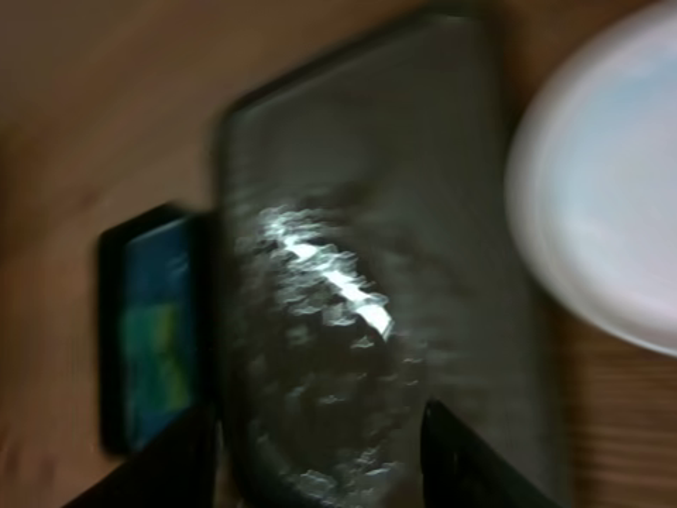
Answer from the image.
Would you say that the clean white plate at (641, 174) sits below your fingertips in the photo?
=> no
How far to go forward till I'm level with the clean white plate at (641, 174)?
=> approx. 0.193 m
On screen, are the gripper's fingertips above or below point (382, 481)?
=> above
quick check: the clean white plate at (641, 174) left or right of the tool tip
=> right
